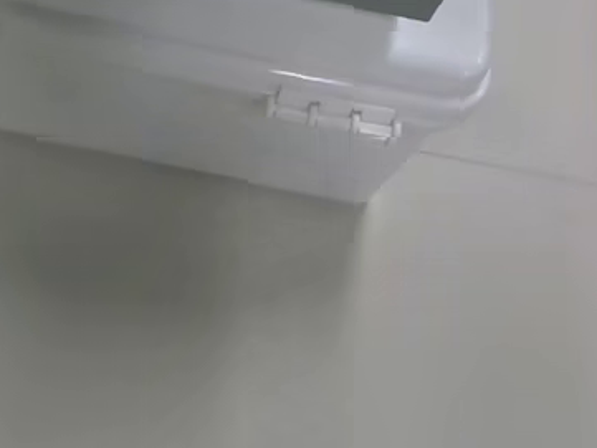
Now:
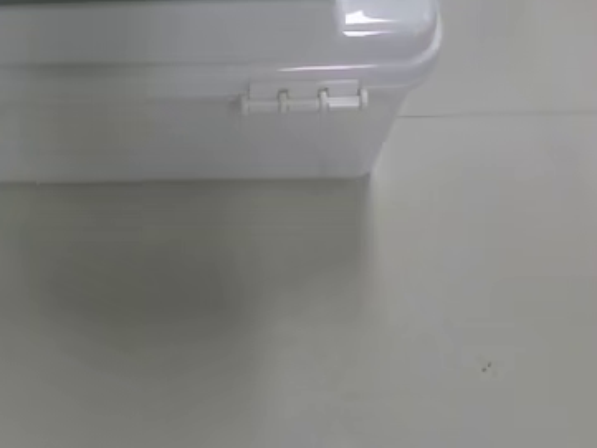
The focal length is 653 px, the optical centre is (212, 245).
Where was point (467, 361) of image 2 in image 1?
[427, 414]
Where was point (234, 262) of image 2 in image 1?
[212, 264]
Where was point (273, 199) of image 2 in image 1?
[265, 206]
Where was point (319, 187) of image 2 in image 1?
[314, 204]
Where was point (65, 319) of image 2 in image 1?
[21, 288]
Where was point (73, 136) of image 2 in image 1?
[73, 96]
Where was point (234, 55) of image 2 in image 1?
[273, 53]
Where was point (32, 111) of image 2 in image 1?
[36, 60]
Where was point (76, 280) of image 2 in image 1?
[41, 248]
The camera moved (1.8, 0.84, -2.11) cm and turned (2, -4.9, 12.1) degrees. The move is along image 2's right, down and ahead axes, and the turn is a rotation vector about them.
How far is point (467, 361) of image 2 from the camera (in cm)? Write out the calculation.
Same point in image 1: (427, 414)
Lens distortion: small
Corrected for the turn = (427, 414) rotated by (-2, 4.9, -12.1) degrees = (528, 388)
Disparity in x = 528 - 467 = 61 px
Pixels from centre = 528 - 212 = 316 px
Depth = (focal length * move right - pixels from centre * move ahead) / disparity = (653 * 1.8 - 316 * (-2.11)) / 61 = (1175.4 - (-666.76)) / 61 = 1842.16 / 61 = 30.2 cm
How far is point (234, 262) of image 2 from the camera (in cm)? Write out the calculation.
Same point in image 1: (212, 264)
Lens distortion: small
Corrected for the turn = (212, 264) rotated by (-2, 4.9, -12.1) degrees = (274, 280)
Disparity in x = 274 - 234 = 40 px
Pixels from centre = 274 - 212 = 62 px
Depth = (focal length * move right - pixels from centre * move ahead) / disparity = (653 * 1.8 - 62 * (-2.11)) / 40 = (1175.4 - (-130.82)) / 40 = 1306.22 / 40 = 32.7 cm
